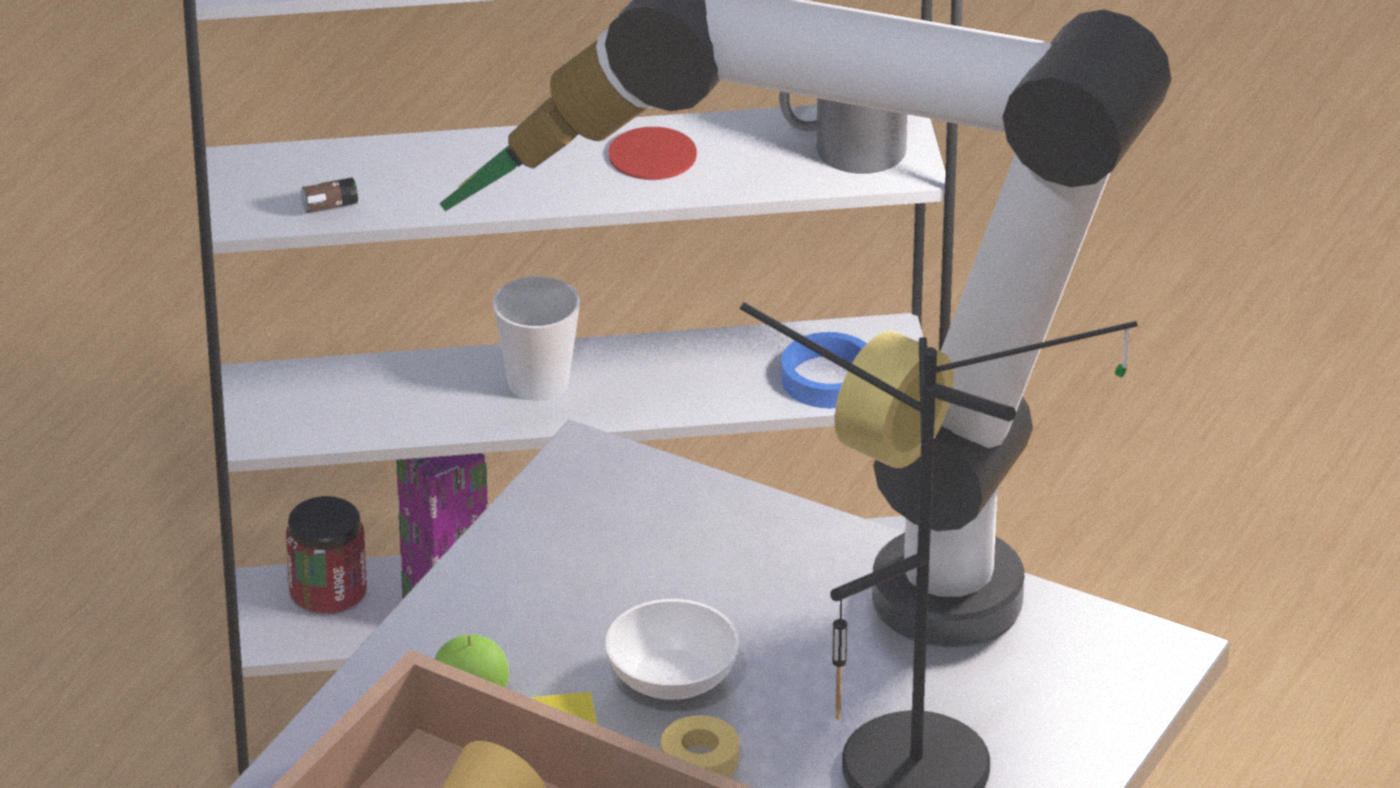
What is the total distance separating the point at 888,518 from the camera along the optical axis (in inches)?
211.82

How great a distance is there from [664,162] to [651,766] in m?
0.916

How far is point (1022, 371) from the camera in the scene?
428.8 centimetres

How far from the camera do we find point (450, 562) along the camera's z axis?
453.5cm

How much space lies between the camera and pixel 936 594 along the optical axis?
4444mm

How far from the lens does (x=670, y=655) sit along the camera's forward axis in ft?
14.528

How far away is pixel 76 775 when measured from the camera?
17.965ft

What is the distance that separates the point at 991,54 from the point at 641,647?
64.1 cm

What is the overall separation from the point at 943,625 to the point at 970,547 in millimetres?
72

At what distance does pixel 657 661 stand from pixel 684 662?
0.92 inches

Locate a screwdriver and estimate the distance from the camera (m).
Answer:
(839, 657), 4.112 m

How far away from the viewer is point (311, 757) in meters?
4.216

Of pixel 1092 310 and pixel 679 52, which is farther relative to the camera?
pixel 1092 310

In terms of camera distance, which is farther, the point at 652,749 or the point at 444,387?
the point at 444,387

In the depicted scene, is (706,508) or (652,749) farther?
(706,508)

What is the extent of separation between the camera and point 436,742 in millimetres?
4339

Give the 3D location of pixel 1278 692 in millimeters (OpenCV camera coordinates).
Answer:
(630, 325, 5585)

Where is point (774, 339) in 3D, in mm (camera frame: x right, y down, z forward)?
(75, -55, 5187)
